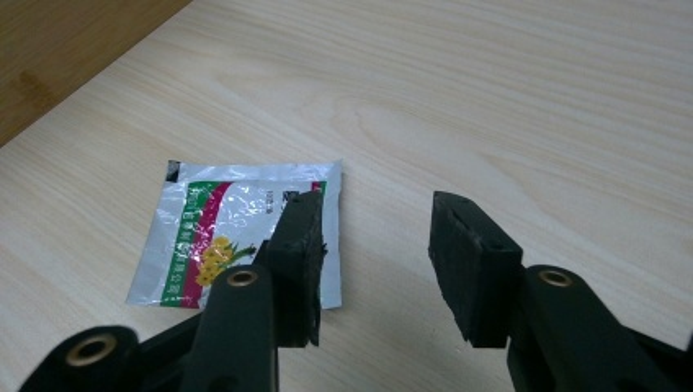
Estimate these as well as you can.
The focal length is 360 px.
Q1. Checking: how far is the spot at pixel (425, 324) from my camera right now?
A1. about 13.5 cm

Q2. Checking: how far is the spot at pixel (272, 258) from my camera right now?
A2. about 7.2 cm

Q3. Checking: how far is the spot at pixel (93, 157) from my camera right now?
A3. about 18.9 cm

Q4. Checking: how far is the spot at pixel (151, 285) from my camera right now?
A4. about 14.4 cm

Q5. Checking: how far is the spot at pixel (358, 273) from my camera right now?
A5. about 14.7 cm

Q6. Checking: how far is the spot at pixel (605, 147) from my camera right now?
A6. about 17.1 cm

